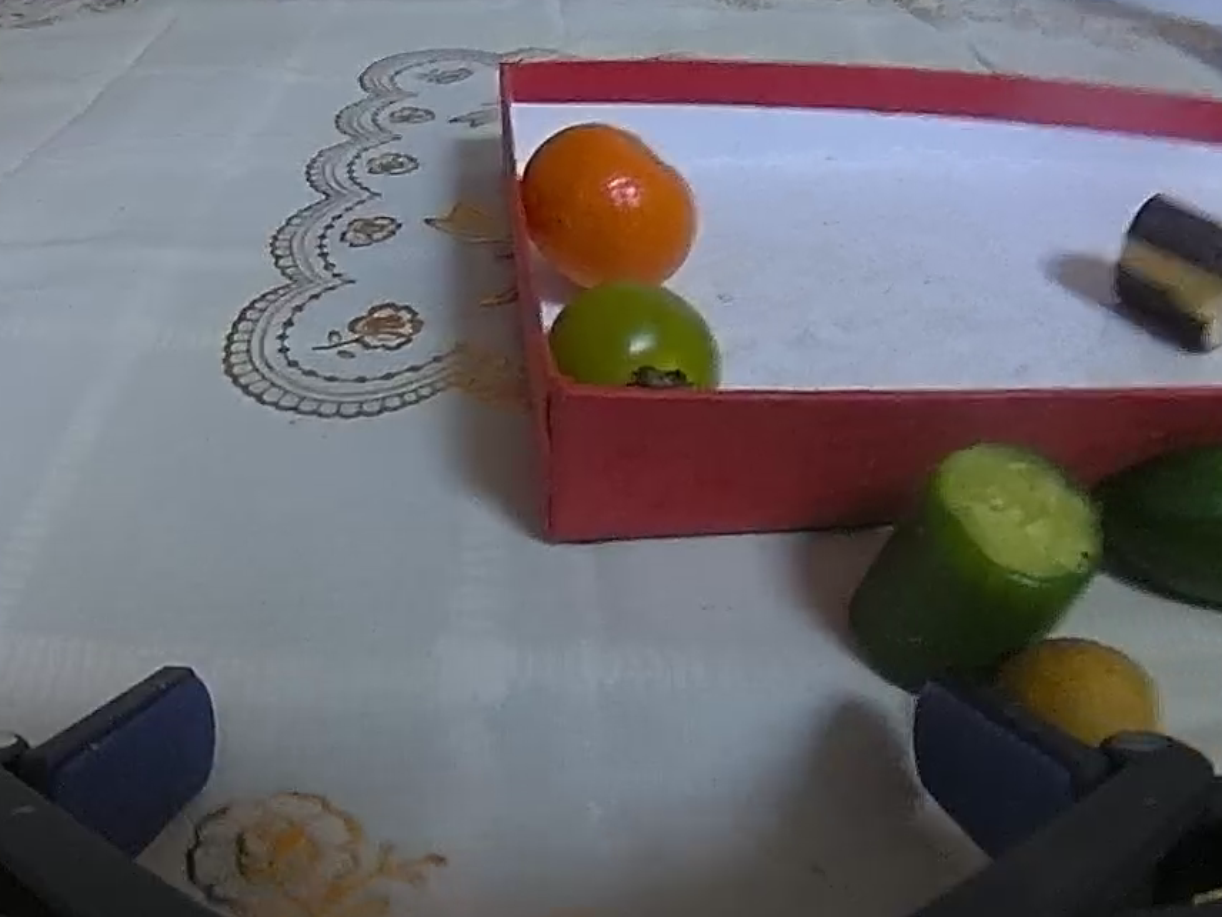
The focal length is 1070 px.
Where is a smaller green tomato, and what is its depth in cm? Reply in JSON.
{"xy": [623, 329], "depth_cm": 19.5}
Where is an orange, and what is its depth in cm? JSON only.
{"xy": [607, 206], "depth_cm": 24.2}
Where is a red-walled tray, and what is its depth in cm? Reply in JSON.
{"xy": [877, 212], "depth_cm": 31.2}
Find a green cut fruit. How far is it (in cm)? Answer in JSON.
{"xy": [995, 547], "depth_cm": 15.0}
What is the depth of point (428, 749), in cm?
15.4
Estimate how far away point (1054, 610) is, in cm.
14.9
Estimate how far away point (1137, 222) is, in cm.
25.8
